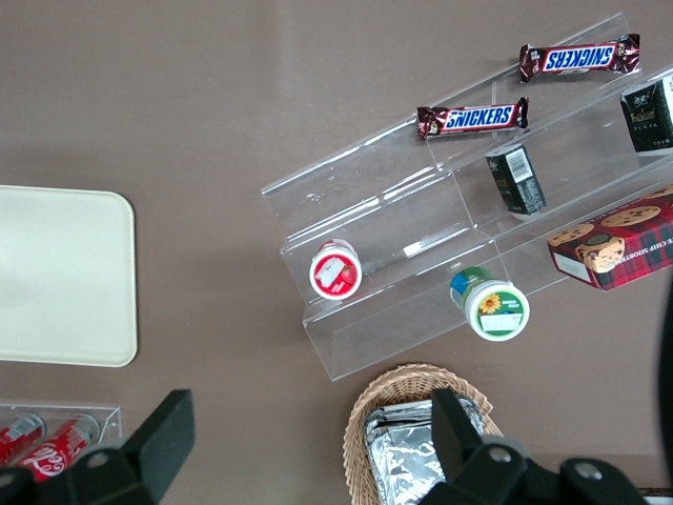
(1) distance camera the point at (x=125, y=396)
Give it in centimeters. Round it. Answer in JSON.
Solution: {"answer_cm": 64}
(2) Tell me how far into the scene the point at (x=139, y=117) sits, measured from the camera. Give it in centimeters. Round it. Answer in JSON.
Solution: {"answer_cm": 56}
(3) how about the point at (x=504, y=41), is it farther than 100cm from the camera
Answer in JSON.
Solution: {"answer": false}
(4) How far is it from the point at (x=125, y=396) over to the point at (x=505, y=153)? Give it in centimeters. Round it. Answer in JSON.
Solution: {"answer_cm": 63}
